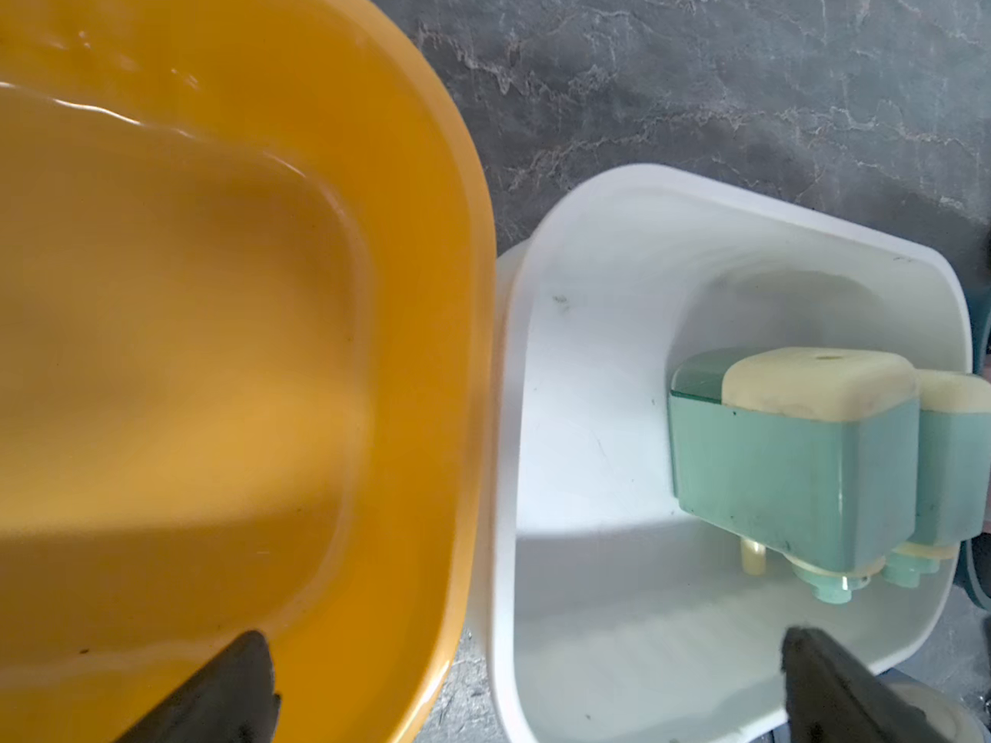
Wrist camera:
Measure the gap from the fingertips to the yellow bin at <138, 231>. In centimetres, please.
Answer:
Approximately 13.5 centimetres
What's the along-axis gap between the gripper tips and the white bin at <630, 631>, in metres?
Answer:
Approximately 0.080 metres
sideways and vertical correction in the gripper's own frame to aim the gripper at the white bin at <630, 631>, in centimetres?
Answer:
4.4 centimetres to the right, 9.4 centimetres down
